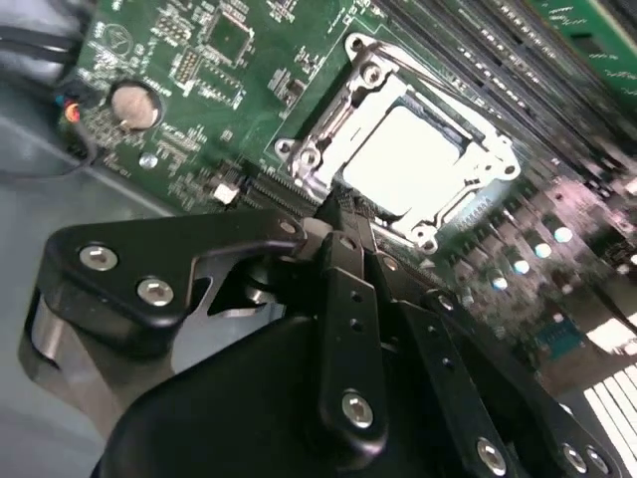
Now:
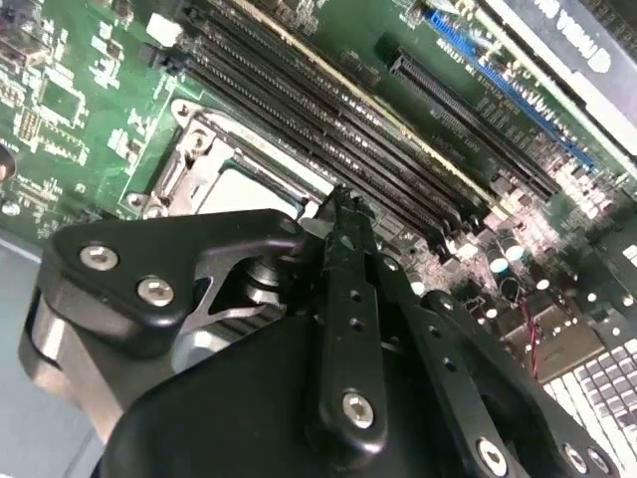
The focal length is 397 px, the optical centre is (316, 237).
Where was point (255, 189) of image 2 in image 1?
[421, 129]
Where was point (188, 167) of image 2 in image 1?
[355, 106]
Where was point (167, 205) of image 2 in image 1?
[322, 150]
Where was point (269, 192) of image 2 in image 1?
[435, 132]
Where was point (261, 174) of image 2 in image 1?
[425, 114]
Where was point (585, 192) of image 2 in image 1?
out of view
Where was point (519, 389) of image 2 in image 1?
on the gripper
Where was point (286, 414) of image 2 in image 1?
on the gripper
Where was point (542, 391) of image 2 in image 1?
on the gripper
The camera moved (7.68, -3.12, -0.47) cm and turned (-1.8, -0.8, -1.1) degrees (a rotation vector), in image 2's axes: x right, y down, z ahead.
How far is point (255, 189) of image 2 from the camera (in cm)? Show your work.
Same point in image 1: (421, 129)
Lens distortion: small
With the camera's turn undone = (421, 129) rotated by (1.8, 0.8, 1.1) degrees = (430, 117)
Parallax in x = 430 - 255 = 175 px
Pixels from centre = 430 - 316 = 114 px
Depth = (focal length * move right - pixels from centre * move ahead) / parallax = (397 * 7.68 - 114 * (-0.47)) / 175 = (3048.96 - (-53.58)) / 175 = 3102.54 / 175 = 17.7 cm
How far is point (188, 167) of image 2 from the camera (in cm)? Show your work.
Same point in image 1: (355, 106)
Lens distortion: small
With the camera's turn undone = (355, 106) rotated by (1.8, 0.8, 1.1) degrees = (364, 93)
Parallax in x = 364 - 188 = 176 px
Pixels from centre = 364 - 316 = 48 px
Depth = (focal length * move right - pixels from centre * move ahead) / parallax = (397 * 7.68 - 48 * (-0.47)) / 176 = (3048.96 - (-22.56)) / 176 = 3071.52 / 176 = 17.5 cm
